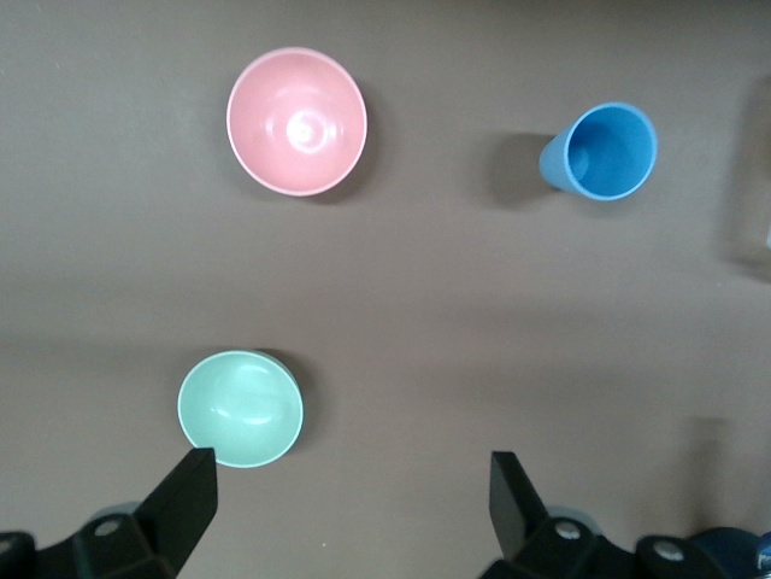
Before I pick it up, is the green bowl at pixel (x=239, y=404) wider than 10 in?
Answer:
Nope.
